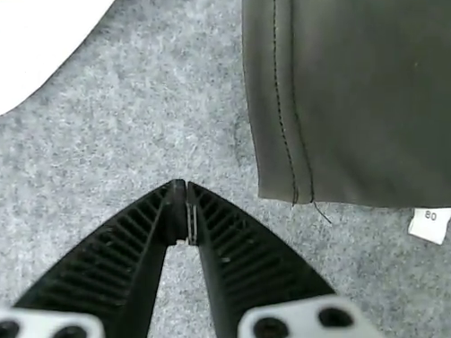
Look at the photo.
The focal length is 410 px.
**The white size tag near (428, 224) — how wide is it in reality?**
about 14 mm

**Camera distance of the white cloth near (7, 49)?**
about 153 mm

